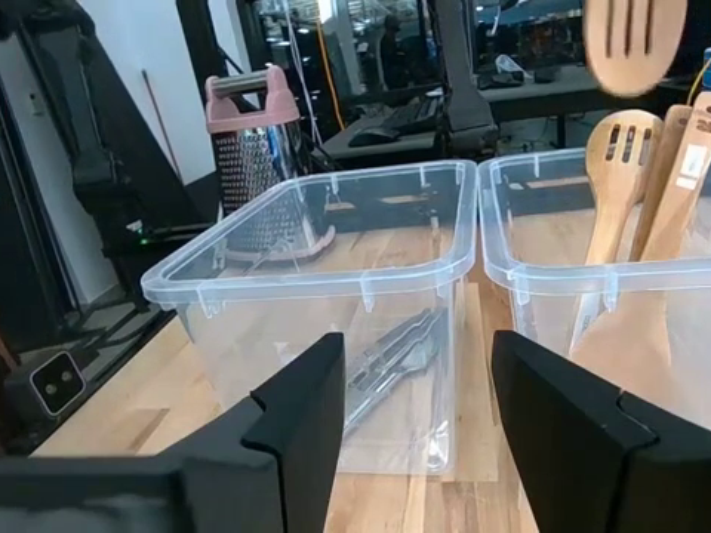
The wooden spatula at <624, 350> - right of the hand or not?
yep
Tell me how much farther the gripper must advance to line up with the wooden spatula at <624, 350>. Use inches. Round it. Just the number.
3
